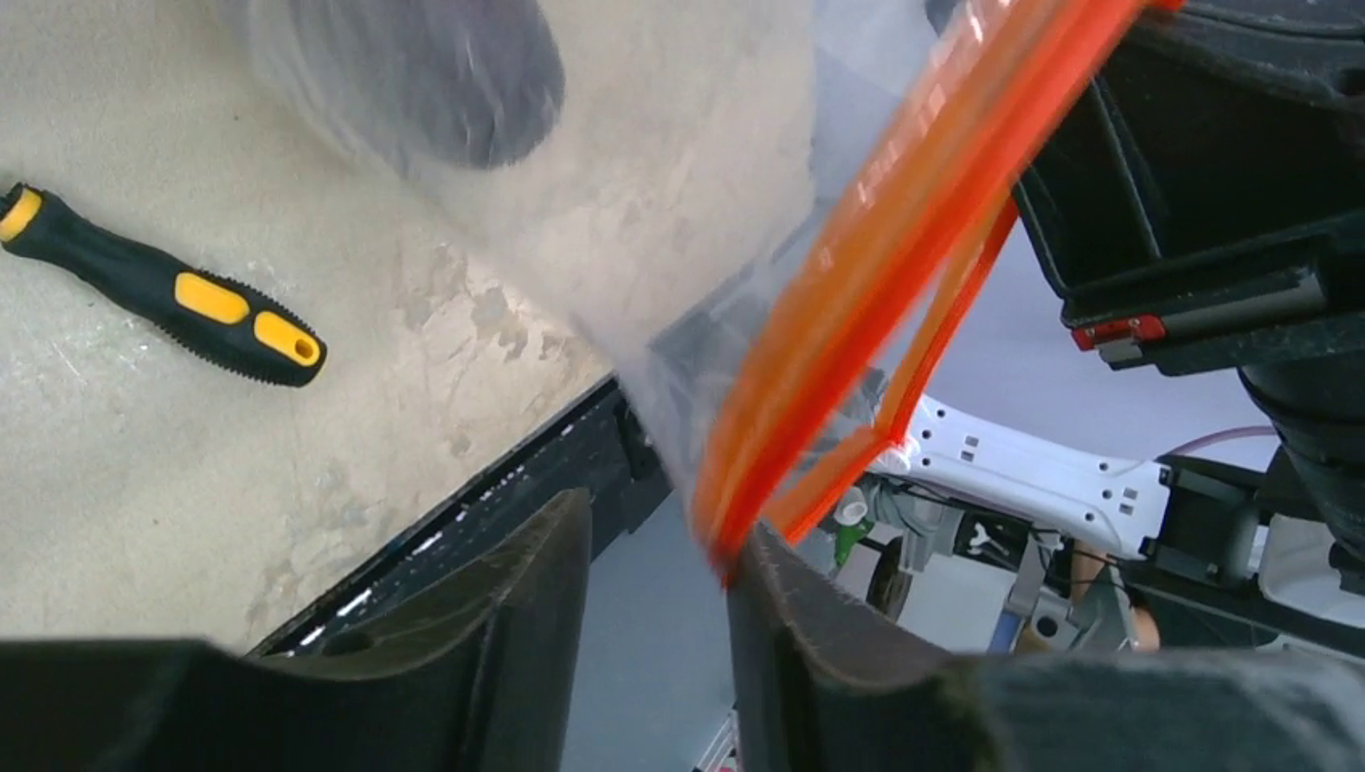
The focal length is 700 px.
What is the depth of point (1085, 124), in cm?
15.5
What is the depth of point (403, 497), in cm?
35.3
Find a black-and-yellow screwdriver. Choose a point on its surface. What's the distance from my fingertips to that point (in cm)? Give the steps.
Where the fingertips would meet: pixel (657, 504), depth ≈ 14.8 cm
Black-and-yellow screwdriver: pixel (211, 312), depth ≈ 23.4 cm
Forward = object depth − fingertip depth = 23.4 − 14.8 = 8.6 cm
Right of the fingertips ≈ -15.6 cm
Down from the fingertips ≈ -5.0 cm
Total distance = √(forward² + right² + down²) = √(8.6² + (-15.6)² + (-5.0)²) = 18.5 cm
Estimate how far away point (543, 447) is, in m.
0.434
